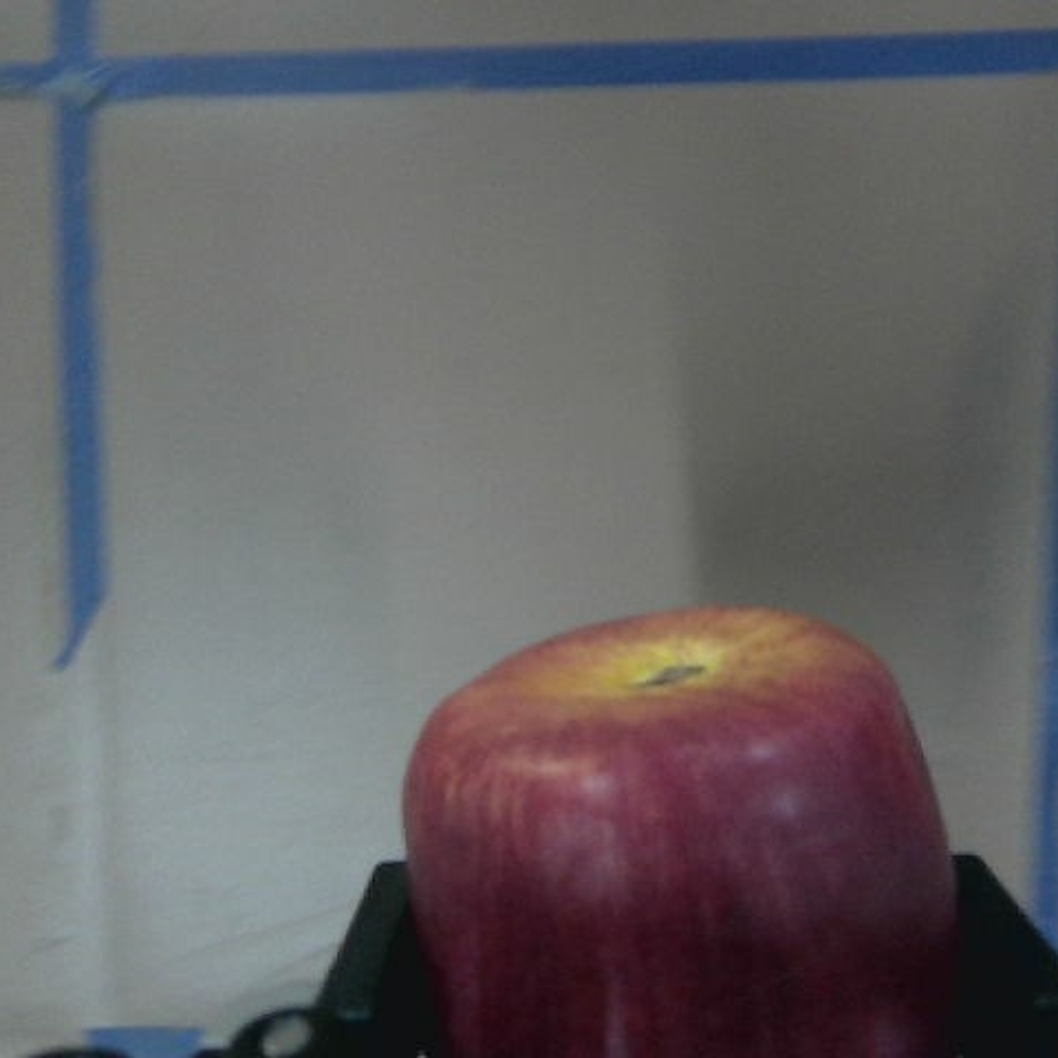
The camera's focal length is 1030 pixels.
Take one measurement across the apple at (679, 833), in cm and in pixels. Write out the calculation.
Real span: about 7.2 cm
Edges: (406, 833), (944, 833)
Apparent span = 944 - 406 = 538 px
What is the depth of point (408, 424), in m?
0.25
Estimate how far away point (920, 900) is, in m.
0.13
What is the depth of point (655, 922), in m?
0.12
